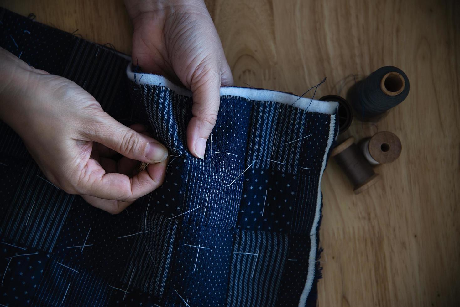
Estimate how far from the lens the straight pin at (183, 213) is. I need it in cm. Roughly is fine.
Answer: 33
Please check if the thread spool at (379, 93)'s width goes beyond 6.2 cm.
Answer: No.
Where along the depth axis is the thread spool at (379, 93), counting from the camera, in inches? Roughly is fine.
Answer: 13
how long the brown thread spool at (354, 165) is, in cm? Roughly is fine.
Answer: 4
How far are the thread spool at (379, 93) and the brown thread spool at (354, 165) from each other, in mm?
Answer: 62
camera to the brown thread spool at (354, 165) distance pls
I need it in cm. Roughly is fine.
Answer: 36
